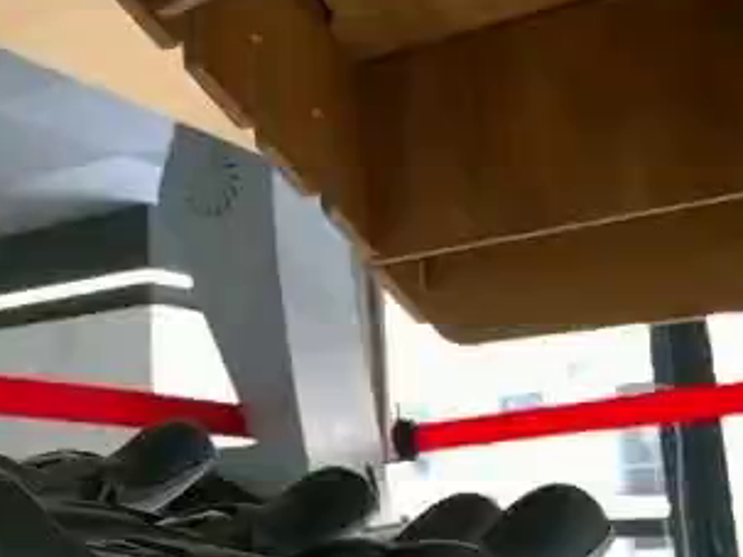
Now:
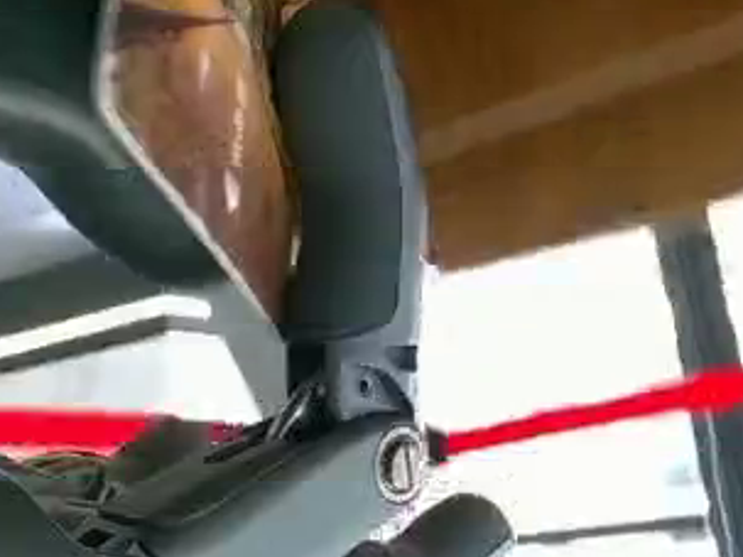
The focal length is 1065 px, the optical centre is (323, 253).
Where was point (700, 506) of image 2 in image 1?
[661, 512]
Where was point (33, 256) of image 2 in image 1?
[24, 216]
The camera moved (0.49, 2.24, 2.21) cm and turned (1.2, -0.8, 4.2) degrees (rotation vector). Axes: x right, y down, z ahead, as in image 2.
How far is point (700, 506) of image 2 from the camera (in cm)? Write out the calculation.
Same point in image 1: (661, 512)
Lens distortion: small
Without the rotation = (661, 512) rotated by (-1.2, 0.8, -4.2) degrees = (698, 511)
Shift in y = 511 − 506 = 5 px, too small to triangulate
Depth by eye ≈ 348.0 cm
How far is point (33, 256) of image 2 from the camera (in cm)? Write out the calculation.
Same point in image 1: (24, 216)
Lens distortion: small
Without the rotation = (24, 216) rotated by (-1.2, 0.8, -4.2) degrees = (39, 260)
Shift in x = 39 − 33 = 6 px, too small to triangulate
Depth by eye ≈ 335.1 cm
